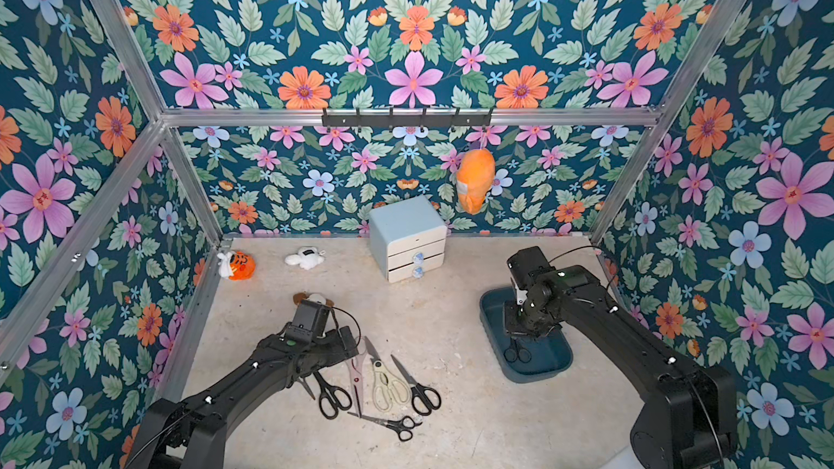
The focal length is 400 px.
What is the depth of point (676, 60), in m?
0.867
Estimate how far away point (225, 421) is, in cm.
46.9
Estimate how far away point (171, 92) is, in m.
0.917
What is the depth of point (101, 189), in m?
0.776
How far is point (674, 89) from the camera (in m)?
0.895
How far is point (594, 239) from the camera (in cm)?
124.8
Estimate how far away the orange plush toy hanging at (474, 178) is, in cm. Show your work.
Real span: about 15.0 cm
Edges: (461, 204), (487, 151)
Apparent span = sqrt((487 - 461)^2 + (204 - 151)^2) = 59 px
Distance = focal length * real span / apparent span = 400 * 15.0 / 59 = 101.7 cm
